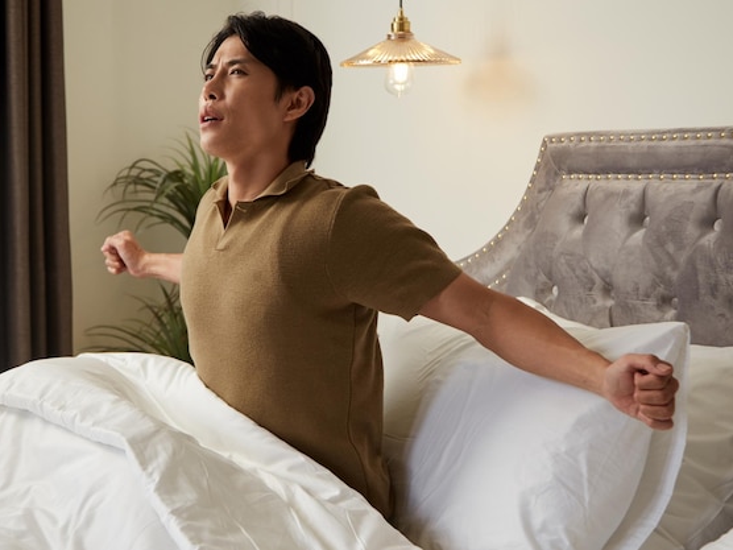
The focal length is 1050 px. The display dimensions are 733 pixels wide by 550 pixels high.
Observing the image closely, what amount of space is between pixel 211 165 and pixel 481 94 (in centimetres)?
124

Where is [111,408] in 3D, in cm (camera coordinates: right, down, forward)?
(-40, 21, 164)

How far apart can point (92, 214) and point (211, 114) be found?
2.08 meters

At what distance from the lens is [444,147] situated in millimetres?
3019

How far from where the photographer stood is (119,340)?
3.99m

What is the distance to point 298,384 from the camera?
5.50ft

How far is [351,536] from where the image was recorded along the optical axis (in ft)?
4.65

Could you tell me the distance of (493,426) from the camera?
1.65 meters

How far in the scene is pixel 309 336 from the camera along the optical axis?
1.67 m

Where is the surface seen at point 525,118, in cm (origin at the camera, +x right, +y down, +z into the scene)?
(41, -41, 273)

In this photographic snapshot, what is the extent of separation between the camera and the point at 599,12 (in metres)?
2.52

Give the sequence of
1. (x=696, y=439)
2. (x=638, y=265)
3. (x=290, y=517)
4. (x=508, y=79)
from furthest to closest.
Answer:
1. (x=508, y=79)
2. (x=638, y=265)
3. (x=696, y=439)
4. (x=290, y=517)

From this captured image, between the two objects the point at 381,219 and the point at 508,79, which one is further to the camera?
the point at 508,79

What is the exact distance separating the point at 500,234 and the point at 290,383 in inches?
43.1

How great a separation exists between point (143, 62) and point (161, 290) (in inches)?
34.4

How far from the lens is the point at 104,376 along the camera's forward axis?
6.35 feet

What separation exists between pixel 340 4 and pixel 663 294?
175 centimetres

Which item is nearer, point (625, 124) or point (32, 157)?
point (625, 124)

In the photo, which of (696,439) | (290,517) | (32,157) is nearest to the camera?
(290,517)

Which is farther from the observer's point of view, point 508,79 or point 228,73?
point 508,79

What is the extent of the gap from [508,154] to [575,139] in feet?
1.27

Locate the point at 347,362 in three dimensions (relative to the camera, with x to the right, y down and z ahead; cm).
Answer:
(-3, 14, 169)

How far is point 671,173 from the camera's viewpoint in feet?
7.12
